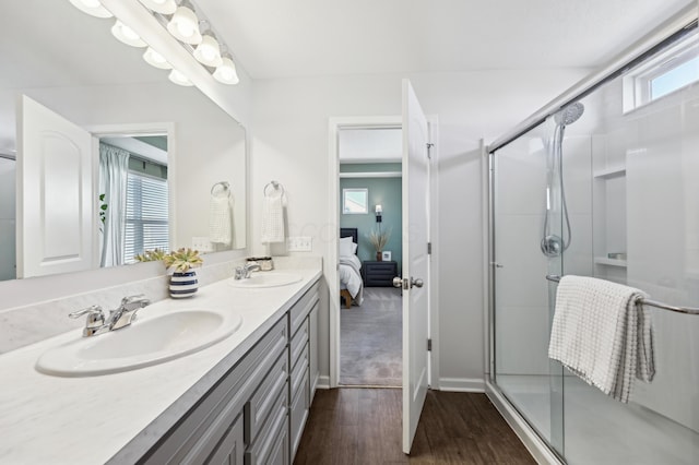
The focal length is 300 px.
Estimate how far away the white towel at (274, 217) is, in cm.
217.0
